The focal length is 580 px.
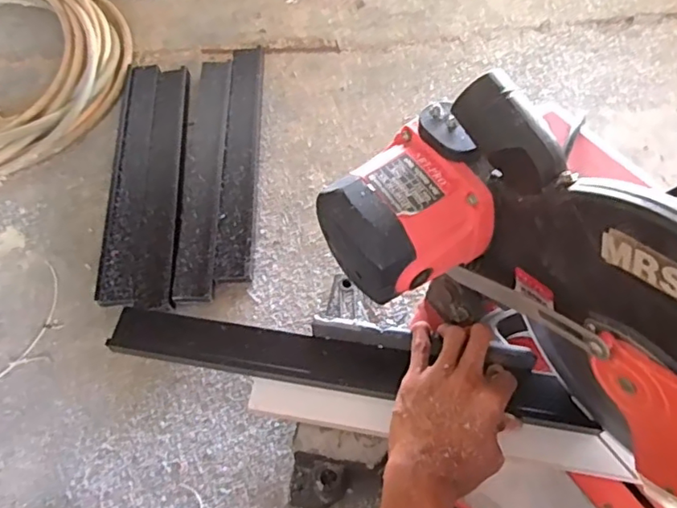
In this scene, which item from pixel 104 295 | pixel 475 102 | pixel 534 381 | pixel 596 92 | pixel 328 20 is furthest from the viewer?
pixel 328 20

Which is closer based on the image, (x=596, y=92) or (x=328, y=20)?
(x=596, y=92)

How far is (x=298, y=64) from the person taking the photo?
2.843 feet

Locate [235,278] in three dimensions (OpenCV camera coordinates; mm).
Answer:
(-122, 29, 695)

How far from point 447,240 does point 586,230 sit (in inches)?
4.08

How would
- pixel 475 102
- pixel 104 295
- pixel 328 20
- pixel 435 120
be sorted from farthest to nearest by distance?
pixel 328 20, pixel 104 295, pixel 435 120, pixel 475 102

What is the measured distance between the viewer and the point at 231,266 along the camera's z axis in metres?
0.700

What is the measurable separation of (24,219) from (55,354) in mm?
195

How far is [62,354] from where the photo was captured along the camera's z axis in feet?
2.189

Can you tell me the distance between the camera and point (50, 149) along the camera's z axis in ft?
2.574

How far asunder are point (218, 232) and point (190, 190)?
7.5 cm

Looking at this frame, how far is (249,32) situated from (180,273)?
0.424m

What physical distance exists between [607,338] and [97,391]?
52.3 cm

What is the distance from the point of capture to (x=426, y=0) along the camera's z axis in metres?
0.914

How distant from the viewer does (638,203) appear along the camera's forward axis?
31.8 centimetres

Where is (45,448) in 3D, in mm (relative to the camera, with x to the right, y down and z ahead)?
(-309, 205, 615)

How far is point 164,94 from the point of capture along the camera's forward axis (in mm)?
835

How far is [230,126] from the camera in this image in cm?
79.9

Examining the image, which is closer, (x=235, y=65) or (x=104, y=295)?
(x=104, y=295)

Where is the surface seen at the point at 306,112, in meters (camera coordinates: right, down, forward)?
(-0.045, -0.200, 0.822)

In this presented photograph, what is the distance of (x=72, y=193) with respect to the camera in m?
0.762

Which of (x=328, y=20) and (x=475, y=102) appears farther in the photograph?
(x=328, y=20)

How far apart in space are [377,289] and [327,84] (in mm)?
485
